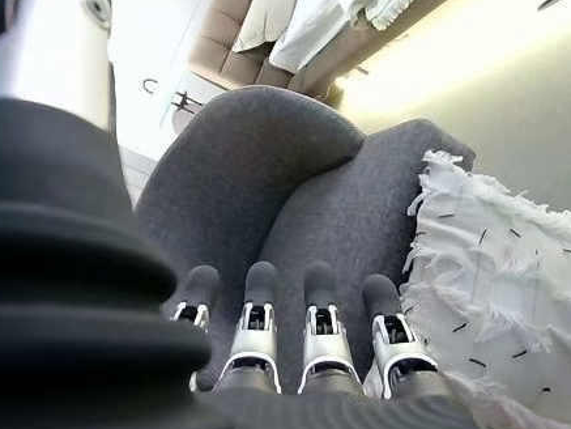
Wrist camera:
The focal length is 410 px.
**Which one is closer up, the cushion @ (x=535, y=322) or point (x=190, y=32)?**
The cushion @ (x=535, y=322).

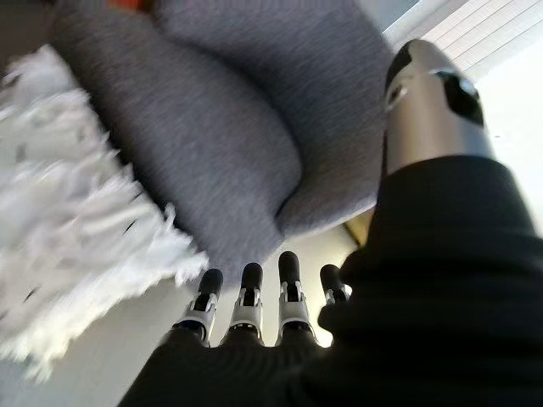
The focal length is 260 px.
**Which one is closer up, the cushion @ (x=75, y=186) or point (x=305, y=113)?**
The cushion @ (x=75, y=186).

